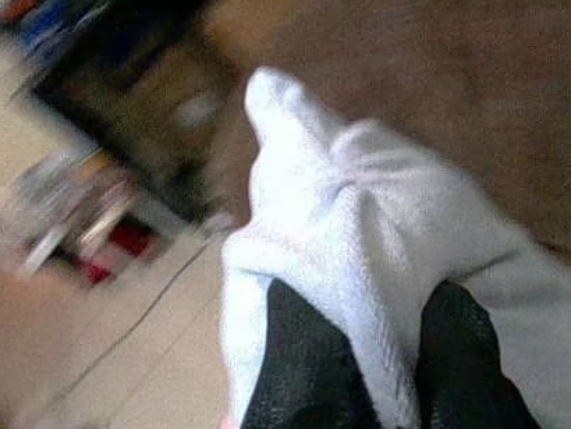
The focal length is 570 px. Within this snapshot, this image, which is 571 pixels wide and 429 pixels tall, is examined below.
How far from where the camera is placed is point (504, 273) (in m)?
0.110

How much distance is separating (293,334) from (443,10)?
1.489 feet

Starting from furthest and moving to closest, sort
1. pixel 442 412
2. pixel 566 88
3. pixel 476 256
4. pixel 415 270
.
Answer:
pixel 566 88, pixel 476 256, pixel 415 270, pixel 442 412

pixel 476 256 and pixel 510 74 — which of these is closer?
pixel 476 256

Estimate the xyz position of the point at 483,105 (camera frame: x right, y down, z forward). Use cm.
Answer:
(16.5, -9.1, 46.3)

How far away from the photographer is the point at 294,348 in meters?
0.065

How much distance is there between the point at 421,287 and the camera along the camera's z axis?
7.7 cm

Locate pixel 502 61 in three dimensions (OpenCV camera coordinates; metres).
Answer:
(0.167, -0.118, 0.432)

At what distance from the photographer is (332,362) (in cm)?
6.2

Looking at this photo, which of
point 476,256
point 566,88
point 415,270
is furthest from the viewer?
point 566,88

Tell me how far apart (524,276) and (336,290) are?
6.0cm

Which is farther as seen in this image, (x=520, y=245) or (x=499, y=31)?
(x=499, y=31)

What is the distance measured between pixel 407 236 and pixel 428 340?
0.071ft

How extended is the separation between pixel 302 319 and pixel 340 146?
2.16 inches

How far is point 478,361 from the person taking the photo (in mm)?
62

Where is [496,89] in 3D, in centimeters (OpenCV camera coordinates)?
(16.9, -9.9, 44.6)

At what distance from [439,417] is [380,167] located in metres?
0.058

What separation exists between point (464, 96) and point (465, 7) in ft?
0.234

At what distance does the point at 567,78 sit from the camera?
39.0 cm

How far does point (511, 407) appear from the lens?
5.8 centimetres

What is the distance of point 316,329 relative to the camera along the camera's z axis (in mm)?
67

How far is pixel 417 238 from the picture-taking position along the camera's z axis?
8.6 centimetres

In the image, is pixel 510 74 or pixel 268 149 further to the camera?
pixel 510 74
